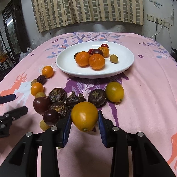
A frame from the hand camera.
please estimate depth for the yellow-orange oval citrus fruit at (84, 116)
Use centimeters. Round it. Estimated at 10 centimeters.
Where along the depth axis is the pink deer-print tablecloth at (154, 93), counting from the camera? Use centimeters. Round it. Roughly 15 centimeters from the viewpoint.
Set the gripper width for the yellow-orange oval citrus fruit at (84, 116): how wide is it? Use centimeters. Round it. Something like 4 centimeters.
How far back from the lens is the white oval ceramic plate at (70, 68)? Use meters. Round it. Maybe 0.26 meters.
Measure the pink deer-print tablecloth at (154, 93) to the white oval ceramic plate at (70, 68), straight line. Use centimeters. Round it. I get 24 centimeters.
